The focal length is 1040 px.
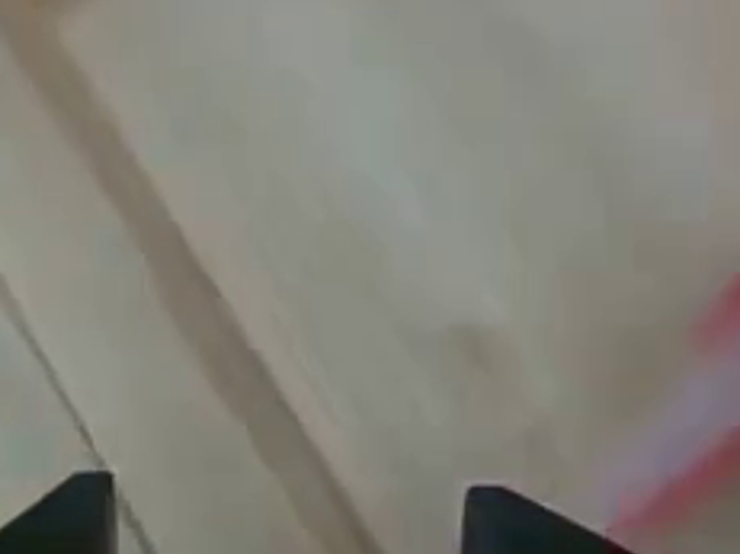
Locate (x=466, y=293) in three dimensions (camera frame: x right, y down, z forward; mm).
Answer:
(15, 3, 181)

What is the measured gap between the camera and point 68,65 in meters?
0.22

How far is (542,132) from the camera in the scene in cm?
17.7

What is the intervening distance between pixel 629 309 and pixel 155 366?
9.1cm

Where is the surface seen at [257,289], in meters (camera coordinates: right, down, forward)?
(-0.022, 0.002, 0.197)

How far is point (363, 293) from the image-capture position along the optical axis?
18.8 cm

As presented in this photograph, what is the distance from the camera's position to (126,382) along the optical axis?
20.8 cm

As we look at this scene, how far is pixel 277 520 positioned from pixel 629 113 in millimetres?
94

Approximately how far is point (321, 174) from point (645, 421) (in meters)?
0.07

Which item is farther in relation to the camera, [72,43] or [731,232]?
[72,43]

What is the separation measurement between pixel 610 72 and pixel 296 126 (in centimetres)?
5.6

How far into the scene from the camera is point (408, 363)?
7.27 inches

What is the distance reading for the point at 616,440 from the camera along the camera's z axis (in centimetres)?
17.1

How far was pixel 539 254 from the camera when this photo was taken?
0.579 feet

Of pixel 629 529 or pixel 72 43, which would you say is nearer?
pixel 629 529

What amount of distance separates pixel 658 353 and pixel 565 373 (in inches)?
0.57

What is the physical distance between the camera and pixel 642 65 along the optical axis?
171mm

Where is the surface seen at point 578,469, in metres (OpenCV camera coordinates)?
(0.033, 0.031, 0.173)

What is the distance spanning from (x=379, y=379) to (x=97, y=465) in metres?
0.07

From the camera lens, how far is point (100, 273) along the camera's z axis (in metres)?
0.21
